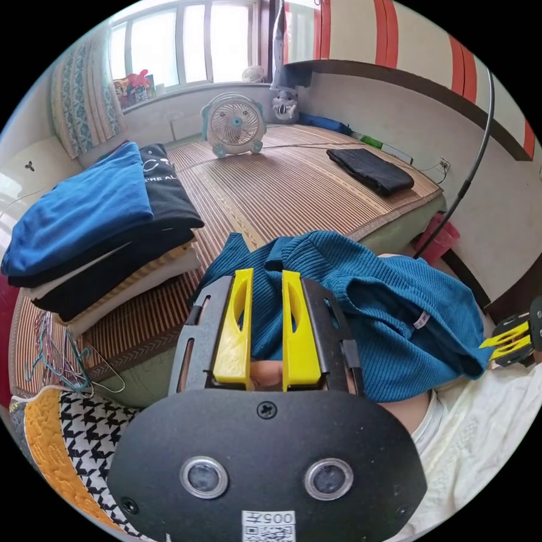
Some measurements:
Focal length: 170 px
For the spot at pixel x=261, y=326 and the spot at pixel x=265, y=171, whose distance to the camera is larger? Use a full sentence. Comparing how far the spot at pixel x=261, y=326 and the spot at pixel x=265, y=171 are from the camera, the farther is the spot at pixel x=265, y=171.
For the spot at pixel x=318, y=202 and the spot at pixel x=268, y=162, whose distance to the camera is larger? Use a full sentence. Comparing how far the spot at pixel x=318, y=202 and the spot at pixel x=268, y=162 are from the camera, the farther is the spot at pixel x=268, y=162.
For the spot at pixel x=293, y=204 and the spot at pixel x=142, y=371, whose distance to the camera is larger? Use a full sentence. Comparing how far the spot at pixel x=293, y=204 and the spot at pixel x=142, y=371 are from the camera, the farther is the spot at pixel x=293, y=204.
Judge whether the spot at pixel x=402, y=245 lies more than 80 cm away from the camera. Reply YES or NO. NO.
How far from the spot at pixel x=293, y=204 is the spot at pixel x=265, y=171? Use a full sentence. Between the spot at pixel x=265, y=171 and the spot at pixel x=293, y=204, the distance is 27.6 cm.
